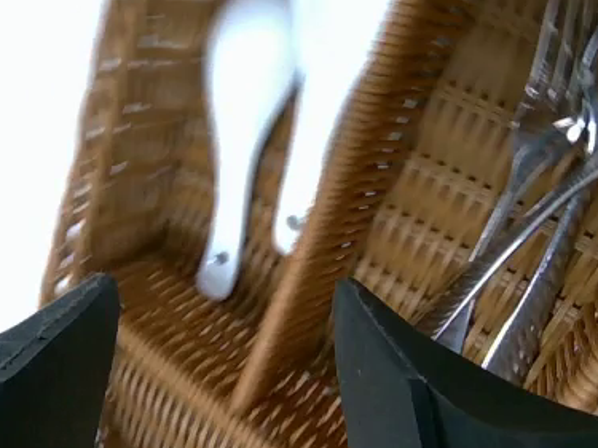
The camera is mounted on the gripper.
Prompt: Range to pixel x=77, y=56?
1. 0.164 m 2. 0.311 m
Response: 2.

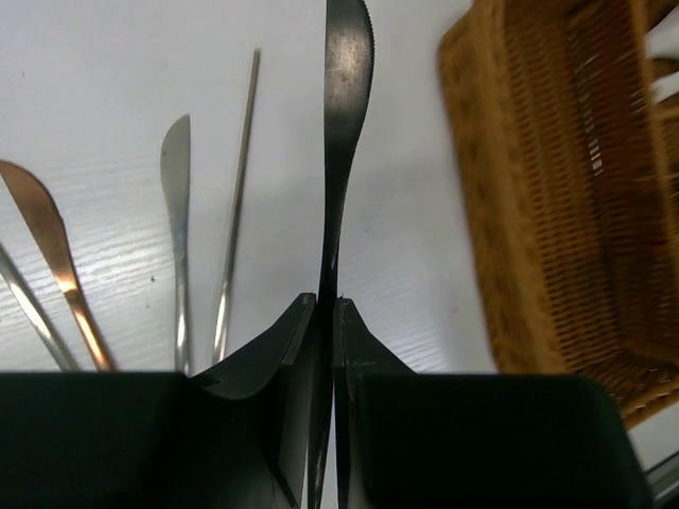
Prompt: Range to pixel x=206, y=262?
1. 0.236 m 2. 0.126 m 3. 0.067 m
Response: 1.

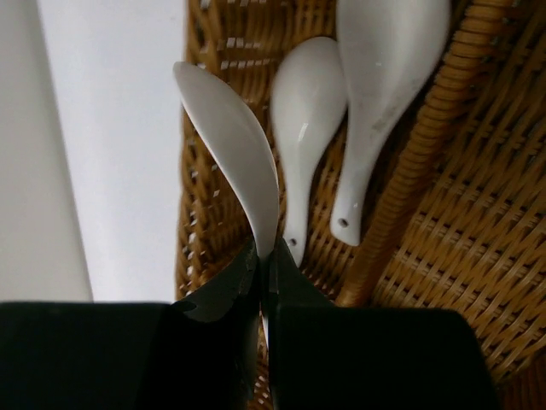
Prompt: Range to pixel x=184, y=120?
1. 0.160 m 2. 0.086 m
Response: 1.

